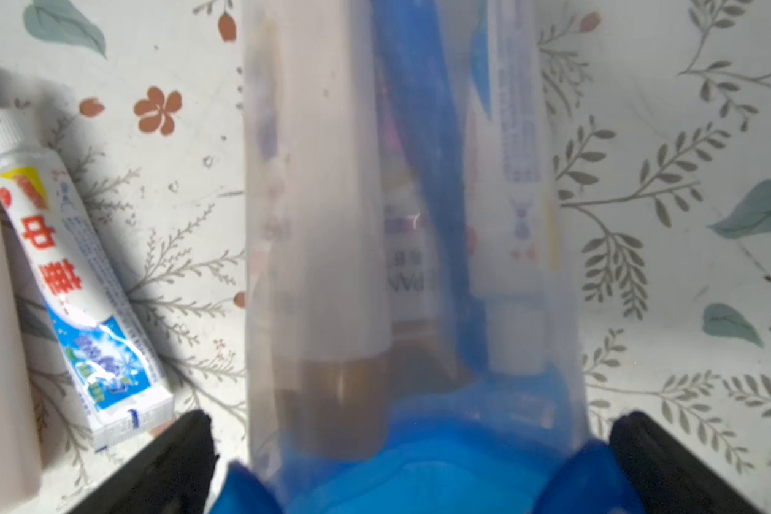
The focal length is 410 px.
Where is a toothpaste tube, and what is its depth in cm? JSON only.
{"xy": [115, 369], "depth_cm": 13.2}
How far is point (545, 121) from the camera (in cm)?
15.0
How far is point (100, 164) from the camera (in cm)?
14.3
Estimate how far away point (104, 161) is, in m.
0.143
